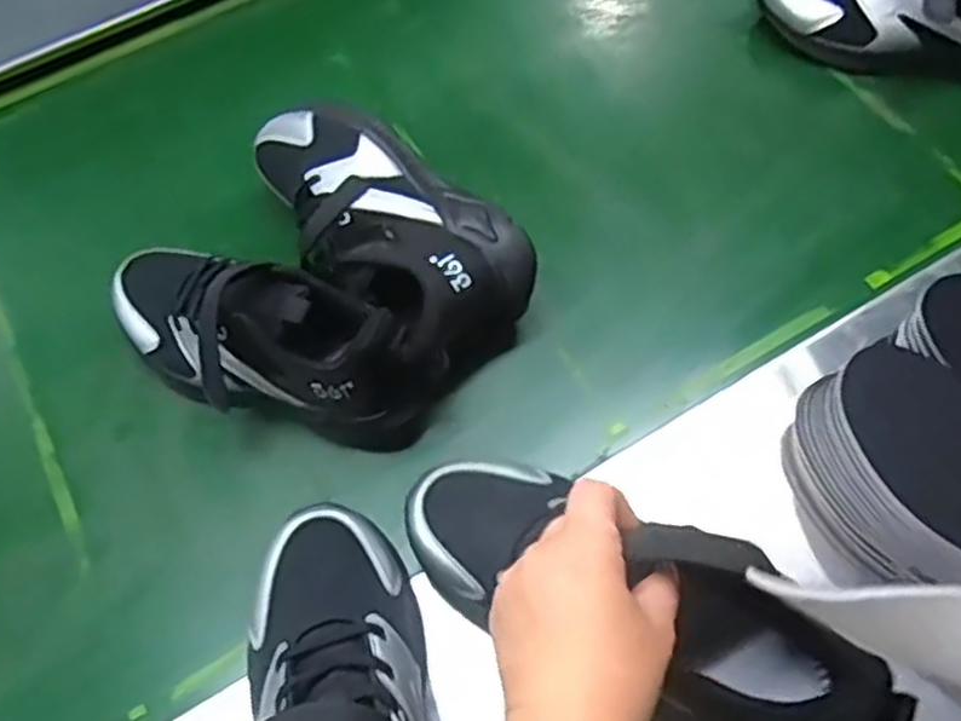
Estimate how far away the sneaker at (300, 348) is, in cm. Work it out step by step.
Edge pixels: (112, 296), (438, 387)
Actual size parallel to the image plane ≈ 21.8 cm
Size in the image = √((438 − 112)² + (387 − 296)²) = 338 px
Focal length ≈ 850 px
Distance = focal length × actual size ÷ size in the image = 850 × 21.8 ÷ 338 = 54.8 cm
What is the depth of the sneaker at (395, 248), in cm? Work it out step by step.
Edge pixels: (268, 120), (507, 329)
Actual size parallel to the image plane ≈ 21.8 cm
Size in the image = √((507 − 268)² + (329 − 120)²) = 317 px
Distance = focal length × actual size ÷ size in the image = 850 × 21.8 ÷ 317 = 58.5 cm
